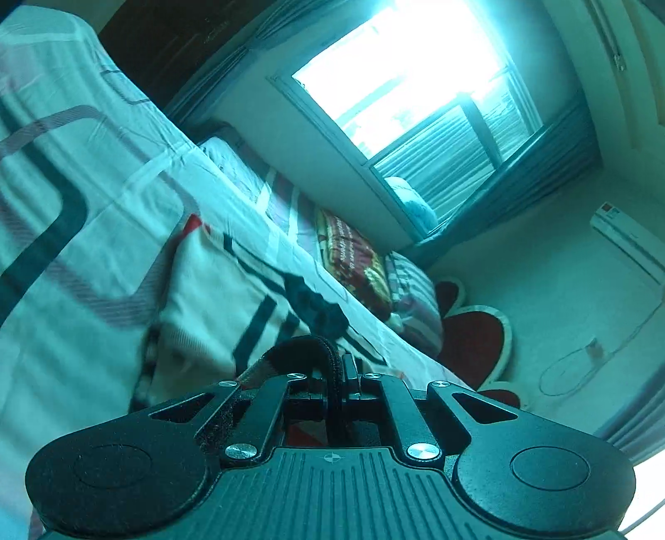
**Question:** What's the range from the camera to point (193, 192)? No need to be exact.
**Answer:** 0.4 m

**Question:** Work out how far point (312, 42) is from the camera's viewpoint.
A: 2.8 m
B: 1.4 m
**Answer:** B

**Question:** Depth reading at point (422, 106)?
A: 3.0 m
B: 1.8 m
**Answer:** B

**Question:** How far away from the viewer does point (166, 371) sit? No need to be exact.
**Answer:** 0.2 m

